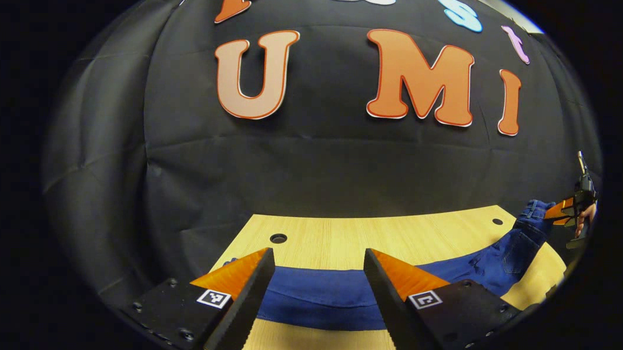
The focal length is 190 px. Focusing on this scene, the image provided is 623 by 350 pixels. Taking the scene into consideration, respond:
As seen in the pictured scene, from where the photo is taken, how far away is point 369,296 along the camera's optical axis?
12.49 inches

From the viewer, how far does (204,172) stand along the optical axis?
0.595 meters

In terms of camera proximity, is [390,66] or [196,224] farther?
[196,224]

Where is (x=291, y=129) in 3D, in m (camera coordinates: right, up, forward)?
(-0.061, 0.154, 0.544)

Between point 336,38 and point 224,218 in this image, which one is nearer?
point 336,38

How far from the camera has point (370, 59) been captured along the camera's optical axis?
40.7 cm

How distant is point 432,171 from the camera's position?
53.5cm

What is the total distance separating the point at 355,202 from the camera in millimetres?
647

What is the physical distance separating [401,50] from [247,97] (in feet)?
1.580

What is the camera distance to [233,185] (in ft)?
2.091

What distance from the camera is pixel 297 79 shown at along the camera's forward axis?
466 millimetres

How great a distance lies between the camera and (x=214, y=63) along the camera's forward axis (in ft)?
1.493

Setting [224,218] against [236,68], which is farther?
[224,218]

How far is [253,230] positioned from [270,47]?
0.684m

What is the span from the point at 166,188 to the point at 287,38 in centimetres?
70.1

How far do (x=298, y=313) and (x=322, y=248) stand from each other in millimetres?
269

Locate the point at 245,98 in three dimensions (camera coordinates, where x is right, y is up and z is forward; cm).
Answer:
(-20.3, 26.3, 50.9)

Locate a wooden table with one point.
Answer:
[356,235]
